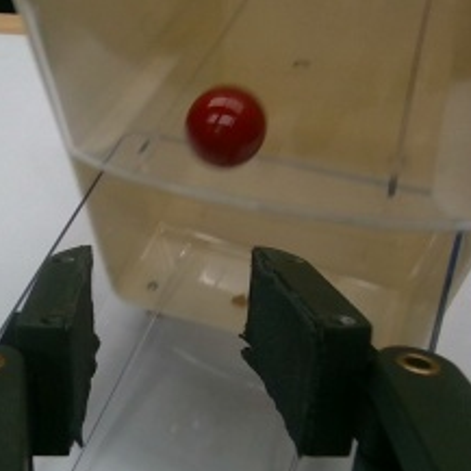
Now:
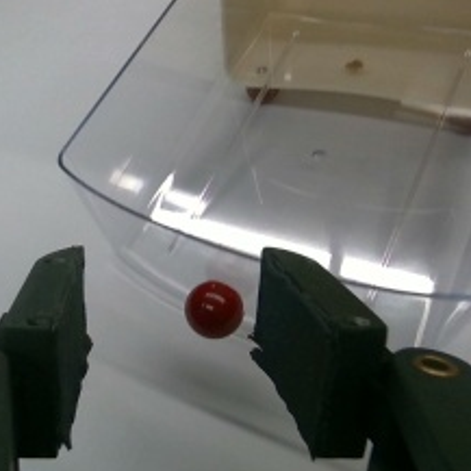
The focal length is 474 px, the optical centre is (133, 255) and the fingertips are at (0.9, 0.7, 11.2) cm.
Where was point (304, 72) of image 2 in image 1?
[191, 303]
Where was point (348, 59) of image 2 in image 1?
[235, 293]
